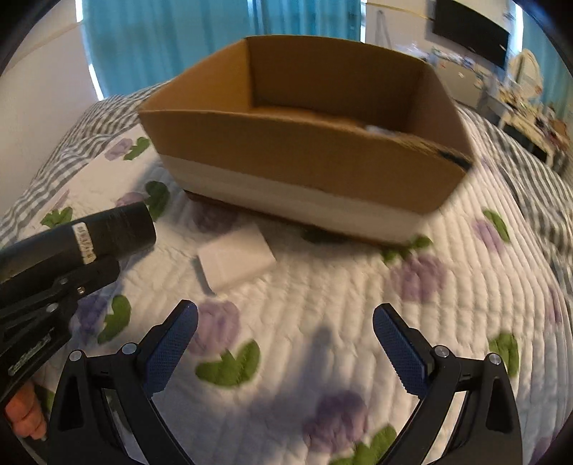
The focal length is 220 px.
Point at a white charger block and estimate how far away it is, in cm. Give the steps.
Position in the image: (239, 255)
Edges: (203, 271), (267, 244)
Size in the image = sqrt((267 - 203)^2 + (271 - 244)^2) = 69 px
Real size: about 5.2 cm
Distance = focal length * real size / size in the image = 220 * 5.2 / 69 = 16.6 cm
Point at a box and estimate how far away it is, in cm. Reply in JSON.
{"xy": [265, 126], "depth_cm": 9.5}
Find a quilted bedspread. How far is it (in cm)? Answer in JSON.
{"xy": [307, 388], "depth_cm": 11.9}
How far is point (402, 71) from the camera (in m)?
0.164
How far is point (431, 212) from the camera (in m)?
0.112
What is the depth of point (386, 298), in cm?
14.5
